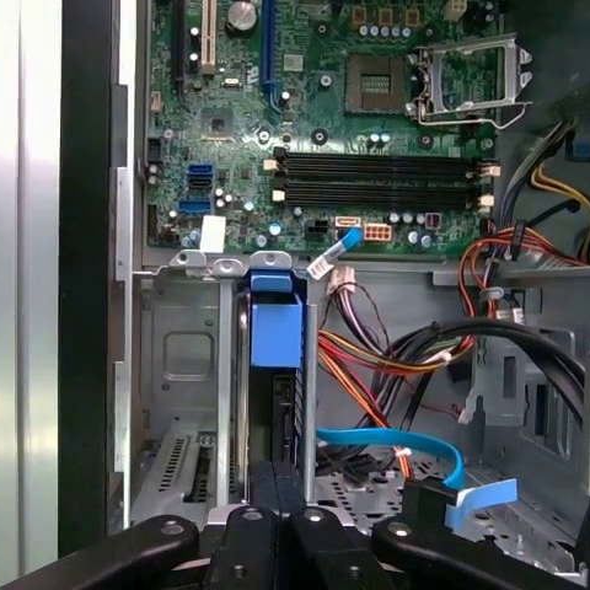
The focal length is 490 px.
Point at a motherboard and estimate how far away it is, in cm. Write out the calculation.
Pixel: (306, 119)
Opposite edges: (148, 121), (496, 129)
Apparent size = sqrt((496 - 148)**2 + (129 - 121)**2) = 348 px
Physical size ~ 24.3 cm
Depth = focal length * physical size / apparent size = 490 * 24.3 / 348 = 34.2 cm
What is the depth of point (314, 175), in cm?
33.2
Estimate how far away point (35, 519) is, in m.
0.365
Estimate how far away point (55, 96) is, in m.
0.353
